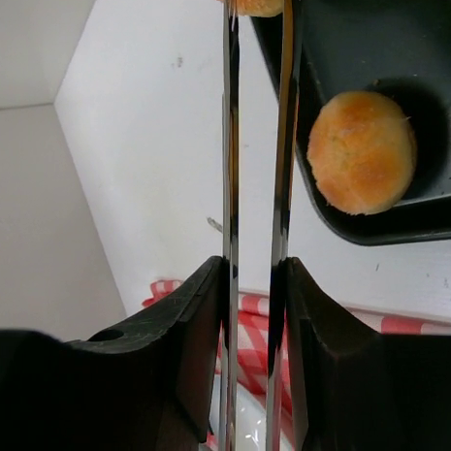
will need to grip the round bun near column 363, row 144, how wide is it
1. 0.032 metres 2. 0.061 metres
=> 2
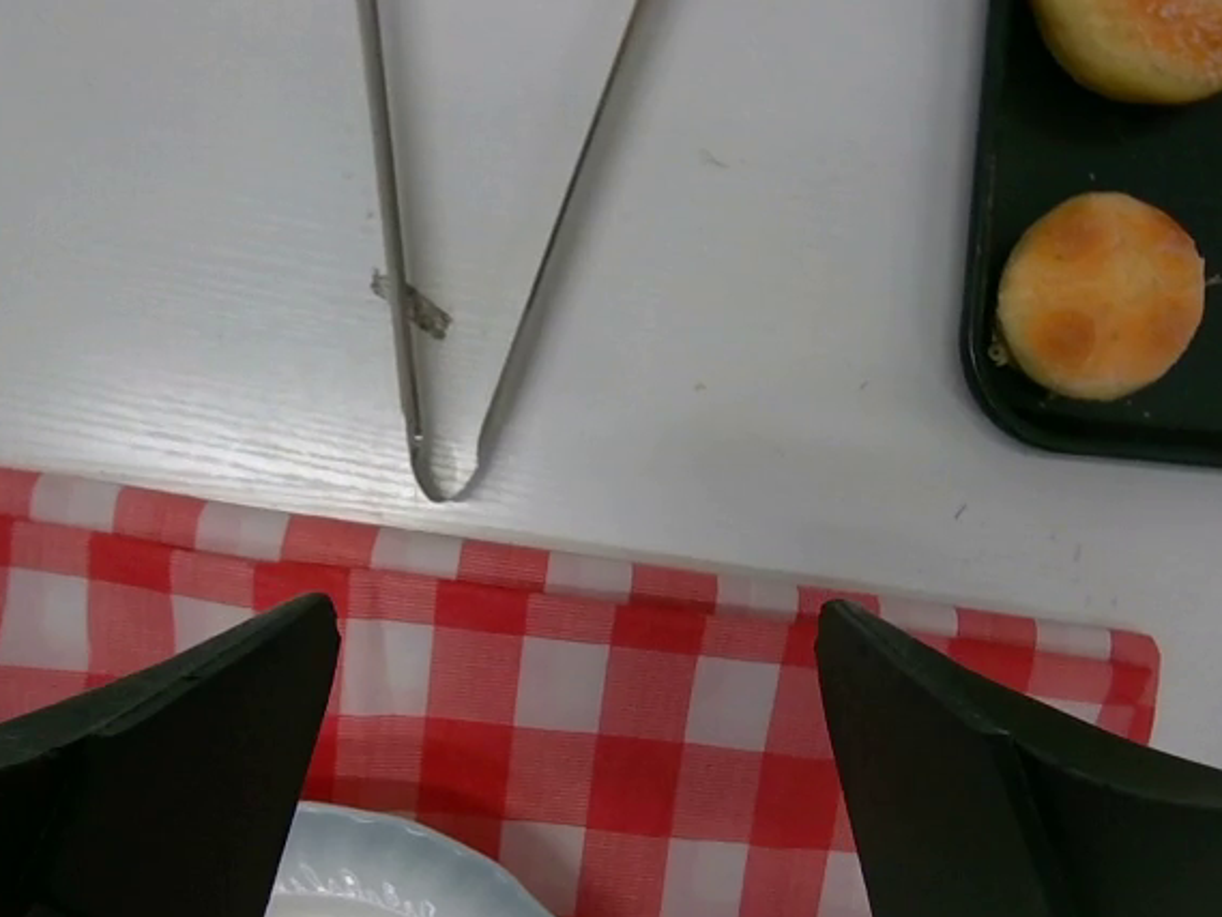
will need to grip the small round bun near column 1104, row 280, how wide is it
1. 0.102 metres 2. 0.063 metres 3. 0.039 metres 4. 0.024 metres
=> 2
